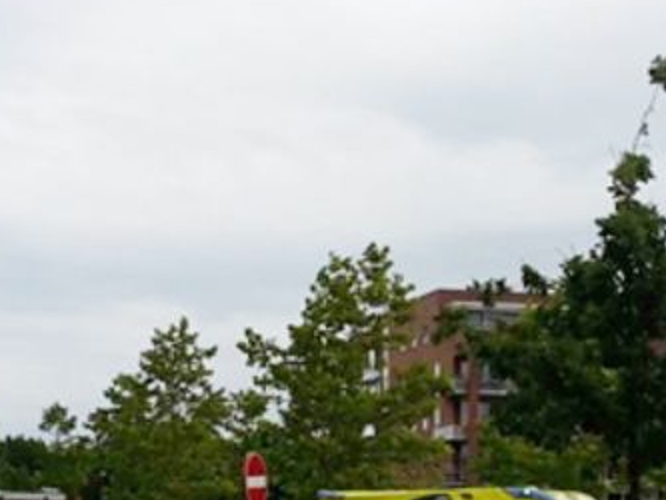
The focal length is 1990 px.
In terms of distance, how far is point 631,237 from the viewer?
527 inches

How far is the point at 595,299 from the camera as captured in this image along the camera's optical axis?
13.6m

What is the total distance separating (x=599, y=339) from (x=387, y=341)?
42.0 meters

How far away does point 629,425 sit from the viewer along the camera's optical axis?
1373cm

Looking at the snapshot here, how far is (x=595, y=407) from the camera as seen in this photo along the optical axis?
1373 cm

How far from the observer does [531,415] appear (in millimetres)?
13982

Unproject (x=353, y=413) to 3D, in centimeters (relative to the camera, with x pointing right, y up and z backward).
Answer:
(54, -443, -5396)

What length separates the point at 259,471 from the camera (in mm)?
21443

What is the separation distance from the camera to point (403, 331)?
56.5m

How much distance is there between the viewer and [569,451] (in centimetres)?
1507

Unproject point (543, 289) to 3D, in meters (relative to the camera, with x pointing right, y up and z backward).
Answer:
(1.48, -0.28, -14.09)

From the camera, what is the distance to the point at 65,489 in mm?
72801

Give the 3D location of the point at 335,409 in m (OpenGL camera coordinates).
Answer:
(0.05, -4.33, -54.01)
